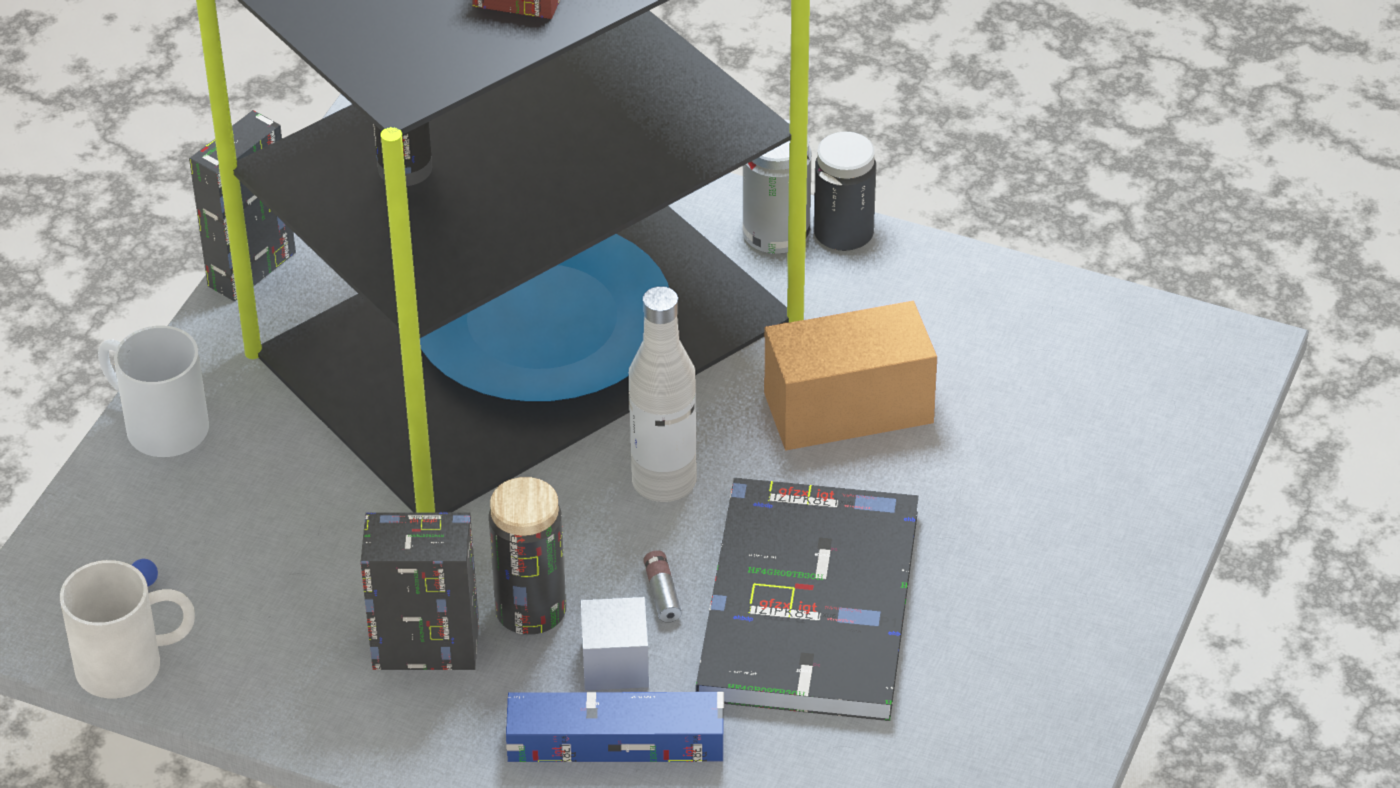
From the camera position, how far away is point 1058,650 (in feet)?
10.36

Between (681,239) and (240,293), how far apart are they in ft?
1.48

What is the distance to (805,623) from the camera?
124.11 inches

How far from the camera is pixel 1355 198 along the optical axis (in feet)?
15.24

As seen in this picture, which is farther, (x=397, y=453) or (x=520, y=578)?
(x=397, y=453)

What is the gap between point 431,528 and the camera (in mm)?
3072

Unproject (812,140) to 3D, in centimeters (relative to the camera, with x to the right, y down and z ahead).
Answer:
(14.9, -33.7, 473.3)

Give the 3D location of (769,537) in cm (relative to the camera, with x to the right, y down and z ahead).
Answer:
(6.3, 13.0, 322.5)

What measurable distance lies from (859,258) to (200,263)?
4.350ft

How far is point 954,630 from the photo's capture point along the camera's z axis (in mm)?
3175

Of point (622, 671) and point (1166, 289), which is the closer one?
point (622, 671)

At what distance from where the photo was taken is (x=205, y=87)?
481.9 centimetres

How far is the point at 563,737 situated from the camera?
3.05 metres

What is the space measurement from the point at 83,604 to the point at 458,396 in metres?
0.44

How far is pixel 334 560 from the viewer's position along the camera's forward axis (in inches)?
127.56

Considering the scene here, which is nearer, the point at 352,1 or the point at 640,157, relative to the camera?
the point at 352,1

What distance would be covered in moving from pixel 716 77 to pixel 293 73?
1.61m

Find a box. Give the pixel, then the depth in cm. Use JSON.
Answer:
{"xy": [850, 375], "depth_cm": 328.2}
